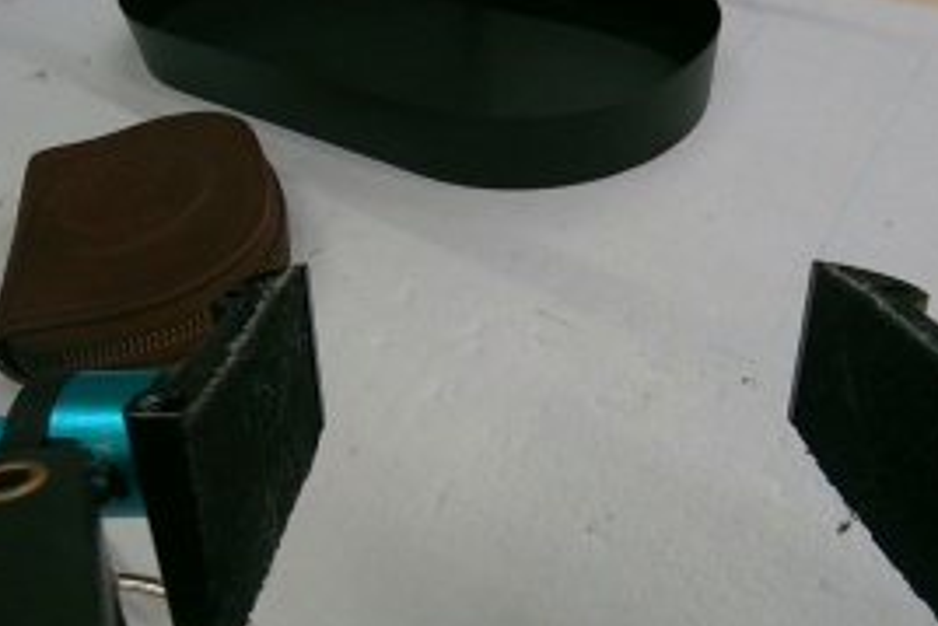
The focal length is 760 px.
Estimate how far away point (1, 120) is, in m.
0.345
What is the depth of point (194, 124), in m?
0.274
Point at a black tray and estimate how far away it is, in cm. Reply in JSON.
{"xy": [495, 61], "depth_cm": 34.3}
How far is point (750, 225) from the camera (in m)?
0.254
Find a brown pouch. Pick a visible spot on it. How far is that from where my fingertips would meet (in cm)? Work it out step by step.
Where the fingertips would meet: pixel (556, 400), depth ≈ 11.2 cm
Brown pouch: pixel (155, 204), depth ≈ 24.1 cm
Forward = object depth - fingertip depth = 24.1 - 11.2 = 12.9 cm
Right of the fingertips ≈ -11.7 cm
Down from the fingertips ≈ -5.5 cm
Total distance = sqrt(forward^2 + right^2 + down^2) = sqrt(12.9^2 + (-11.7)^2 + (-5.5)^2) = 18.3 cm
